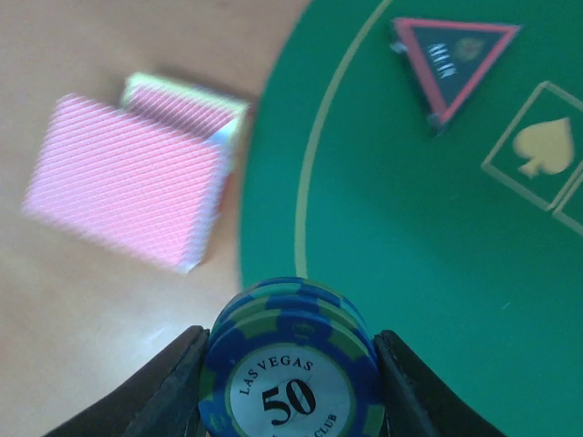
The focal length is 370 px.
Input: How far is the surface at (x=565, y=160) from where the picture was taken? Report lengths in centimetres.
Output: 19.5 centimetres
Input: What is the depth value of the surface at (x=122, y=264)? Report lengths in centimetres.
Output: 21.8 centimetres
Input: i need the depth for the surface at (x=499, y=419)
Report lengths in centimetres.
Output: 19.8 centimetres
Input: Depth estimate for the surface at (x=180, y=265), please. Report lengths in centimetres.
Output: 18.3 centimetres
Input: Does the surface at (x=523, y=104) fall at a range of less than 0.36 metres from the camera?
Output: Yes
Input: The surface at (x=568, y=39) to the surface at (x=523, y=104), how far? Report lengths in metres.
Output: 0.041 metres
